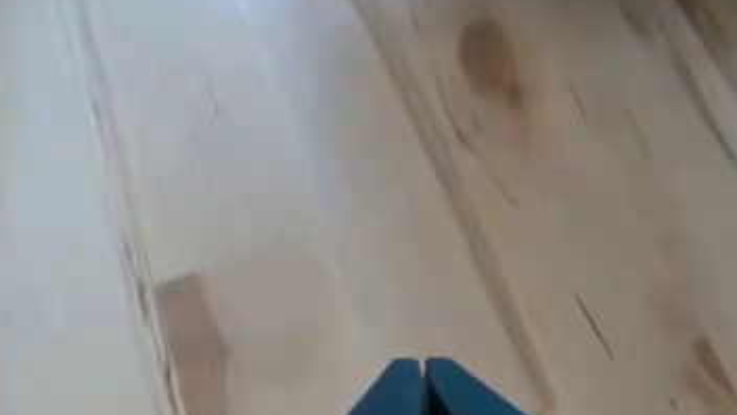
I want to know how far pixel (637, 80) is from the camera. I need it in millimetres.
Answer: 206 mm
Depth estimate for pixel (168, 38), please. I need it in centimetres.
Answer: 20.8 cm
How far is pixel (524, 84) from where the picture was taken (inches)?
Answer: 8.0 in
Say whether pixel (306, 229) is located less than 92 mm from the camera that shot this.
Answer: no
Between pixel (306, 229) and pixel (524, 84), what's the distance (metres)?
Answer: 0.078 m
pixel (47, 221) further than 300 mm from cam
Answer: no
